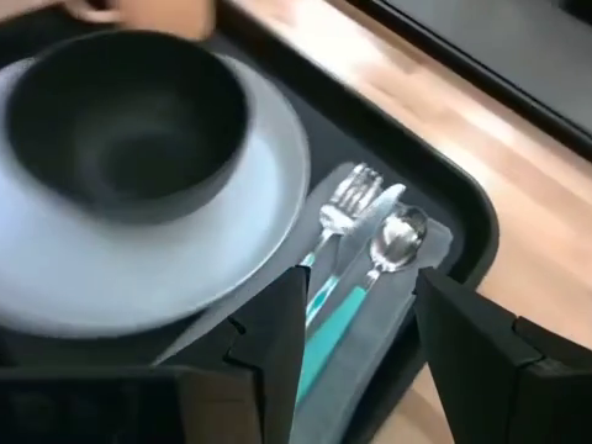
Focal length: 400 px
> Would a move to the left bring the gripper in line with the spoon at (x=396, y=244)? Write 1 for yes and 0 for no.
0
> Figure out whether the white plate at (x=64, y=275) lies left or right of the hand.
For the white plate at (x=64, y=275), it's left.
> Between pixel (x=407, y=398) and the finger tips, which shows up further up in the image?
The finger tips are further up in the image.
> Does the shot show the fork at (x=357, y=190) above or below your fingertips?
The fork at (x=357, y=190) appears above the fingertips in the shot.
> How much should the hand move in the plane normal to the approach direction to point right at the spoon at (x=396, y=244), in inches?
To center the spoon at (x=396, y=244) on the tool axis, the gripper moves 2 inches right and 3 inches down.
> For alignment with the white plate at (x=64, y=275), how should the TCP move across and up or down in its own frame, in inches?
Move the gripper 7 inches left and 3 inches down.
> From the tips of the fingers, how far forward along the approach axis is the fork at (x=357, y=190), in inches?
Approx. 9 inches.
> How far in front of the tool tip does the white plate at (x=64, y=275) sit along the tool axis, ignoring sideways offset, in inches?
Approximately 6 inches.
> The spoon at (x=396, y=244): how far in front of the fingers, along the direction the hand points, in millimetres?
Approximately 199 millimetres.
